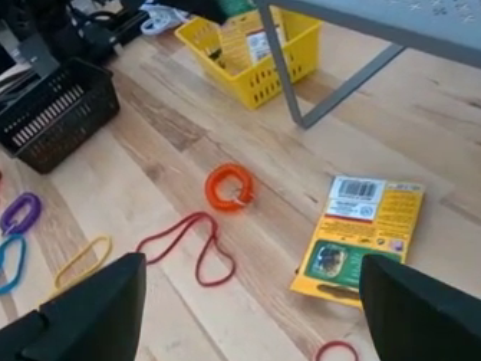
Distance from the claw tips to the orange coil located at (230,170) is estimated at 0.347 m.
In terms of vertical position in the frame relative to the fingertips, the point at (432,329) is further down.
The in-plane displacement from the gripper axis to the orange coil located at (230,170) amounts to 0.007 m right and 0.084 m down.
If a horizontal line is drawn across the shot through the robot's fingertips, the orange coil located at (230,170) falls above it.
